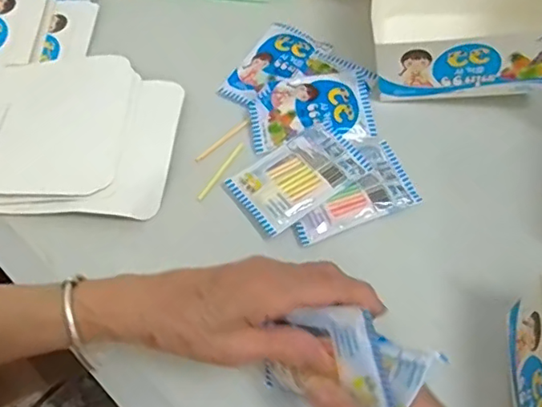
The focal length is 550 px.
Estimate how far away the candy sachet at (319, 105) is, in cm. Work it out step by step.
Opposite edges: (249, 120), (369, 100)
Real size: about 10.5 cm
Size in the image = sqrt((369 - 249)^2 + (120 - 100)^2) = 122 px
Depth = focal length * real size / size in the image = 550 * 10.5 / 122 = 47.3 cm
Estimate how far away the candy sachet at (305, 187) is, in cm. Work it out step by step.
Opposite edges: (244, 213), (348, 141)
Real size: about 10.2 cm
Size in the image = sqrt((348 - 244)^2 + (213 - 141)^2) = 126 px
Depth = focal length * real size / size in the image = 550 * 10.2 / 126 = 44.5 cm
